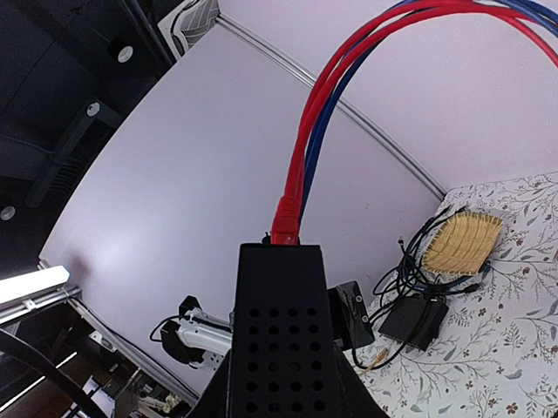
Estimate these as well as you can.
Question: Say the depth of the surface at (402,237). [cm] Round it. Tell me briefly.
Answer: It's roughly 88 centimeters from the lens.

Question: Quick one: the surface at (220,387) or the surface at (442,379), which is farther out from the camera? Tell me briefly.
Answer: The surface at (442,379) lies farther out.

Question: Out of the surface at (238,60) and the surface at (293,224), which one is the farther away? Tell me briefly.
Answer: The surface at (238,60) is farther.

